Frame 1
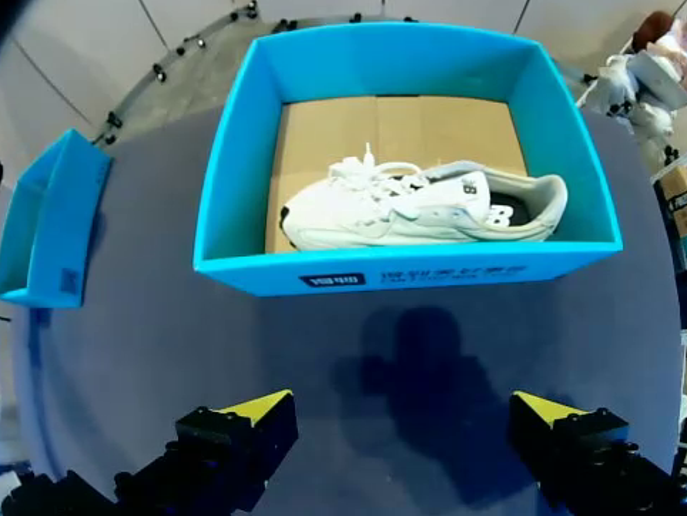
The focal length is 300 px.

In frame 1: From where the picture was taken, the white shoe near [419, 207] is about 0.248 meters away.
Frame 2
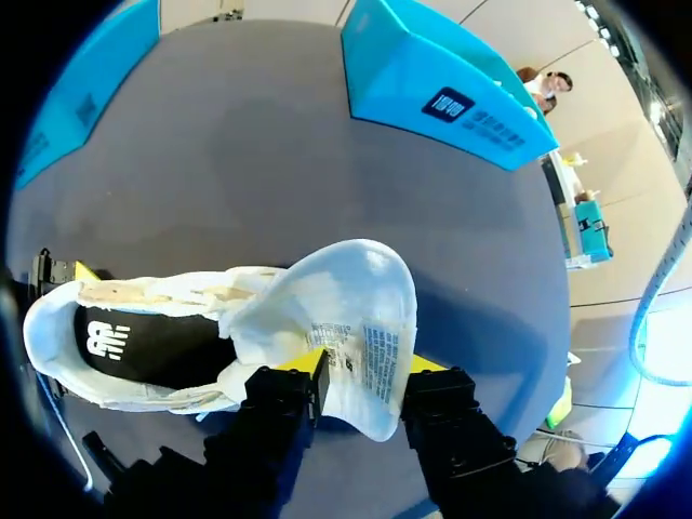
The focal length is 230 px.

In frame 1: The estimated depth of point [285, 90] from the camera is 0.395 meters.
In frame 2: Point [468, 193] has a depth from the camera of 0.305 meters.
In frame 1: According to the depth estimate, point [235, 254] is 0.288 meters from the camera.
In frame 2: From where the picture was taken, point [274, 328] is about 0.139 meters away.
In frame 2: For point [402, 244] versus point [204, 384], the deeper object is point [402, 244].
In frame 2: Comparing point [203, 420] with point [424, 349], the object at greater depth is point [424, 349].
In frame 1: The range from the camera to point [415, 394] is 0.303 meters.
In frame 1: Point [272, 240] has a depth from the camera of 0.367 meters.
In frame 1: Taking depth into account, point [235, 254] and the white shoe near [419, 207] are 0.181 meters apart.
